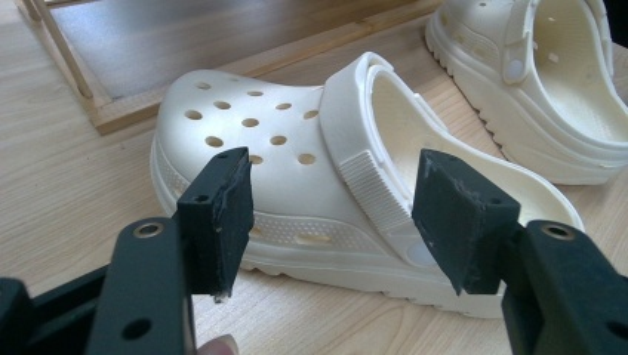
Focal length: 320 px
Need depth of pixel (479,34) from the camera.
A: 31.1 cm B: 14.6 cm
A
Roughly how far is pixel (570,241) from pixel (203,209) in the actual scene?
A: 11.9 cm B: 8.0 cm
B
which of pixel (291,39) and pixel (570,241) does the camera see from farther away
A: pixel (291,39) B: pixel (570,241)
A
